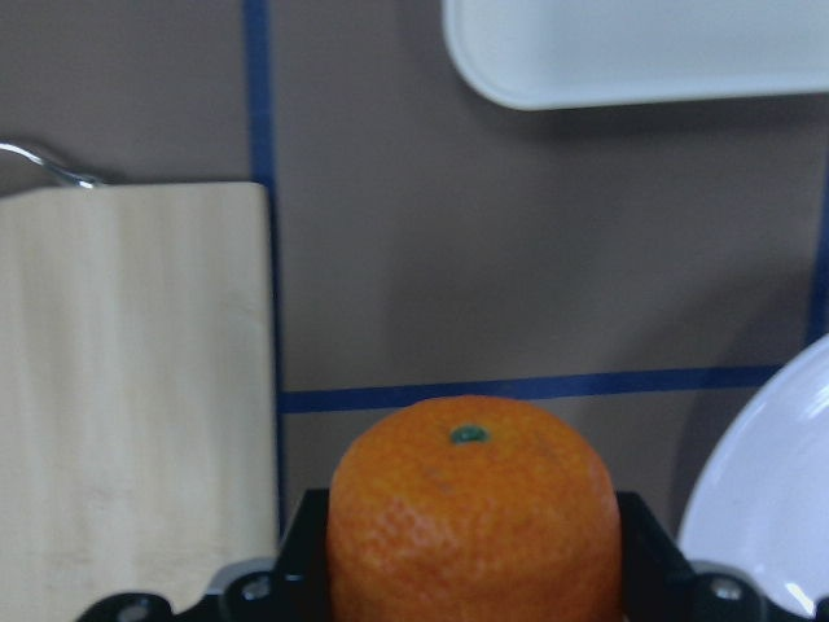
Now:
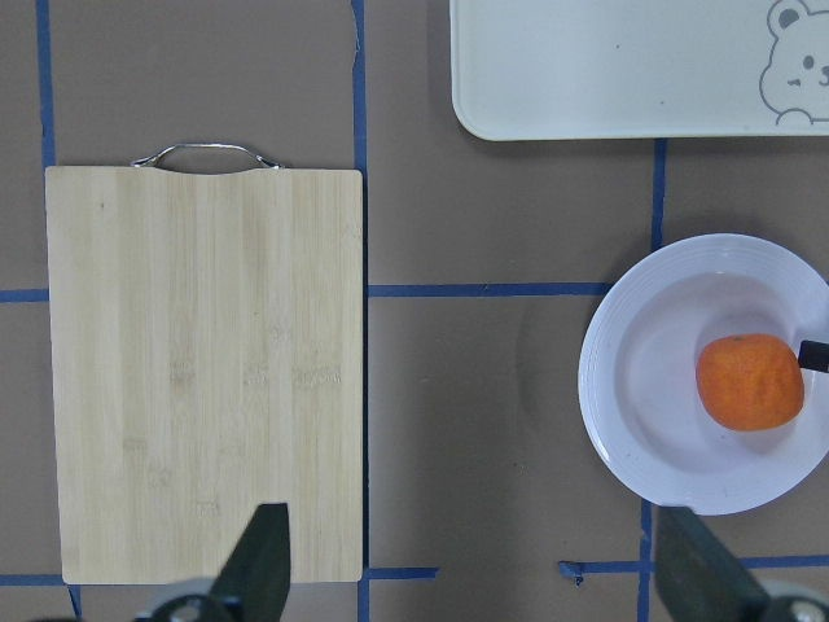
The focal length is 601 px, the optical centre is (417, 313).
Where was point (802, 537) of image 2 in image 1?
out of view
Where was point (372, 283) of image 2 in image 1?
[293, 388]
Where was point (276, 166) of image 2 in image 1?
[84, 182]
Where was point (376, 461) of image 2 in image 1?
out of view
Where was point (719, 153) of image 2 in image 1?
out of view
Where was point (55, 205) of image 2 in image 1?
out of view
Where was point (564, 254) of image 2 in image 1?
[652, 322]
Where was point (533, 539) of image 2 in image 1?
out of view
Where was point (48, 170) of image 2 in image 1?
out of view
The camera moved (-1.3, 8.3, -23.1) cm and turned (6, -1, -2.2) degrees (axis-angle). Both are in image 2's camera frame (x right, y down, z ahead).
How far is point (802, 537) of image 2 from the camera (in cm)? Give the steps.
In image 1: out of view, so can't triangulate
Depth by eye ≈ 51.8 cm
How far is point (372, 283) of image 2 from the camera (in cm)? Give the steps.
In image 1: (293, 388)
Lens distortion: small
With the camera's turn undone = (293, 388) rotated by (-6, 1, 2.2) degrees = (298, 448)
Disparity in y = 448 - 283 = 165 px
Pixels from centre = 448 - 313 = 135 px
Depth = (focal length · move down - pixels from centre · move ahead) / disparity = (601 · 8.3 - 135 · (-23.1)) / 165 = (4988.3 - (-3118.5)) / 165 = 8106.8 / 165 = 49.1 cm
